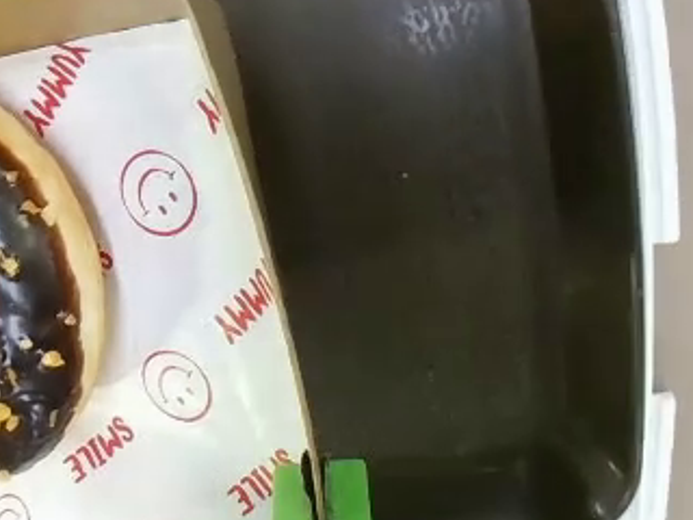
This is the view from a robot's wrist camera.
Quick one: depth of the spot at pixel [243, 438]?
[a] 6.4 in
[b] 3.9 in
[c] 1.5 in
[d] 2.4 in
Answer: [a]
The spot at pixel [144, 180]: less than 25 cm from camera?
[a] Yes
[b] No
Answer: [a]
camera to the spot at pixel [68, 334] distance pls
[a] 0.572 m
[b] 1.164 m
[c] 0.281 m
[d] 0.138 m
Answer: [d]
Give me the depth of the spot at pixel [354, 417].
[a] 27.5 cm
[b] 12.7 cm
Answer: [a]
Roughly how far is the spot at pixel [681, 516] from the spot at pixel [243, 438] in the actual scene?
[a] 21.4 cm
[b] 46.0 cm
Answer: [b]
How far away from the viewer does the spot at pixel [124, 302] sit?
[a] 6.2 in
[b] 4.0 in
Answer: [a]
